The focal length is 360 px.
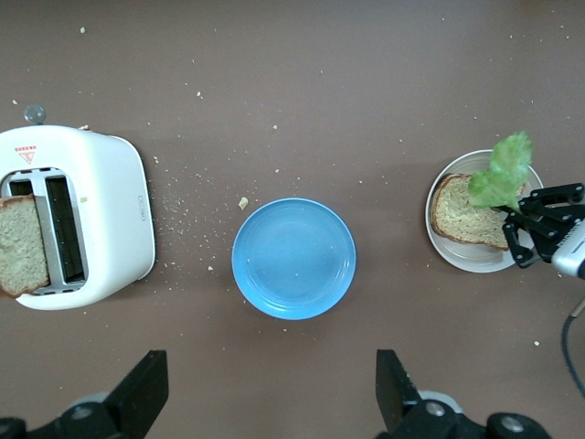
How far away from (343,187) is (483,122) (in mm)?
250

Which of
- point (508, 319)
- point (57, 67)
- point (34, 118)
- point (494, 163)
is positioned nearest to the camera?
point (34, 118)

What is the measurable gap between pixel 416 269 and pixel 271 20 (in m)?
0.464

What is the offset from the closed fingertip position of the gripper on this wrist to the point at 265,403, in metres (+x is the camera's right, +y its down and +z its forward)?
(-0.042, 0.253, 0.452)

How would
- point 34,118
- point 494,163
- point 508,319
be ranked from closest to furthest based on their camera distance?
point 34,118 → point 494,163 → point 508,319

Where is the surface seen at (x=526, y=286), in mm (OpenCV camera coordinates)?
(396, 108, 603)

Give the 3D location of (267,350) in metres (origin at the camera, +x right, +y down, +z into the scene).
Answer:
(-0.048, 0.218, 0.606)

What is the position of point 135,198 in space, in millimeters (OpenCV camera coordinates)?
(-233, -37, 514)

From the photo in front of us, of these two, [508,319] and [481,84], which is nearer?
[481,84]

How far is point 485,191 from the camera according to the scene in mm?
504

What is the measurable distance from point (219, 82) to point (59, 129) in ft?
0.794

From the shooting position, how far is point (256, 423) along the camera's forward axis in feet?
2.035

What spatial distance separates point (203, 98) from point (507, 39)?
49.2cm

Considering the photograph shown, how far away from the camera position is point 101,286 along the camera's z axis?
1.398ft

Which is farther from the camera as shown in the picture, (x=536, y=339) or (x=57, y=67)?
(x=536, y=339)

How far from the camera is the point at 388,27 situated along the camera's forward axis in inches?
21.75

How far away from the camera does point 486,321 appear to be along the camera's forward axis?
0.608 meters

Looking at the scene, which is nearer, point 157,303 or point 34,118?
point 34,118

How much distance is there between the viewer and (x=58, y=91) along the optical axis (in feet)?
1.813

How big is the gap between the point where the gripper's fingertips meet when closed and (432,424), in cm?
8.4

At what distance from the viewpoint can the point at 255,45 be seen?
1.811ft

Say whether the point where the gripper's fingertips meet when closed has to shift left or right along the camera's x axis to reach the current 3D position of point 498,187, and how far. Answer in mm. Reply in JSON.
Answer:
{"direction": "right", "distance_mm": 287}

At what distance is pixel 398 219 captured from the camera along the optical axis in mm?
586

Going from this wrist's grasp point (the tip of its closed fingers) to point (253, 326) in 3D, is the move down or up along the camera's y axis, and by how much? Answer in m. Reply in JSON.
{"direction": "down", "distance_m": 0.112}

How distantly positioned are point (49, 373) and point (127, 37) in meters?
0.573

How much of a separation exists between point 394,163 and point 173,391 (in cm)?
54.2

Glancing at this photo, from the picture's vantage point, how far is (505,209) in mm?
508
